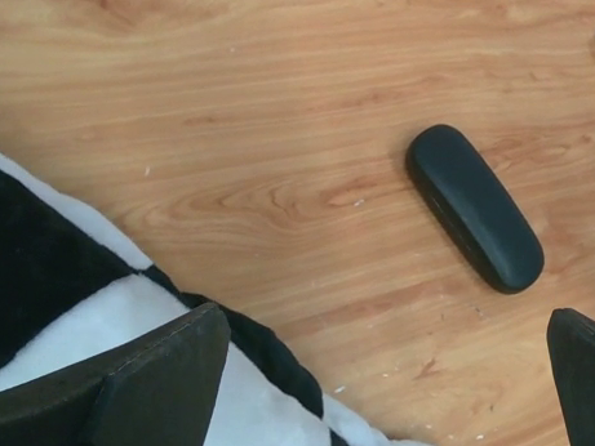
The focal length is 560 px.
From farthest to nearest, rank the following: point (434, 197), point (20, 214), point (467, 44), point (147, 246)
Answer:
point (467, 44)
point (434, 197)
point (147, 246)
point (20, 214)

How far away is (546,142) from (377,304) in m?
0.244

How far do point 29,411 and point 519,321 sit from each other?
455mm

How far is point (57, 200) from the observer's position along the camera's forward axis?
1.156ft

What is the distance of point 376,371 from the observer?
0.433 m

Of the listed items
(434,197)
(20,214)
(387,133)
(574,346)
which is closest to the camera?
(574,346)

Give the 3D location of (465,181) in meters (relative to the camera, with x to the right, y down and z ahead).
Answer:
(0.140, -0.035, 0.451)

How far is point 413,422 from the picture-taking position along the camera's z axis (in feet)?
1.402

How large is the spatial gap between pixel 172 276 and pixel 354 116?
0.202 meters

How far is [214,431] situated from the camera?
0.823 feet

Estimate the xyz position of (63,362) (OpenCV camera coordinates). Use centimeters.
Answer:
(-9.1, 5.6, 23.6)

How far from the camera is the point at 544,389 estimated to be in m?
0.454

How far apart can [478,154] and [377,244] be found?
0.119 meters

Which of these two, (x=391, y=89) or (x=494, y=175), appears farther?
(x=391, y=89)

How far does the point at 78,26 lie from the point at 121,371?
0.424 metres

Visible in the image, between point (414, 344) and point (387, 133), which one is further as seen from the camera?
point (387, 133)

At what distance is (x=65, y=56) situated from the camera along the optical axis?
1.486ft

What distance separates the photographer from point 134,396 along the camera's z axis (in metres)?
0.101

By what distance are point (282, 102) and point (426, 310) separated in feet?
0.693

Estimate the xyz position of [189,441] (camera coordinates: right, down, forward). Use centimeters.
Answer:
(-2.3, 4.8, 12.6)

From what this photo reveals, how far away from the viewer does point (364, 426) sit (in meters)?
0.371

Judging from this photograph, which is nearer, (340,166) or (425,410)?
(425,410)

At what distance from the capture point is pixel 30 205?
0.980ft
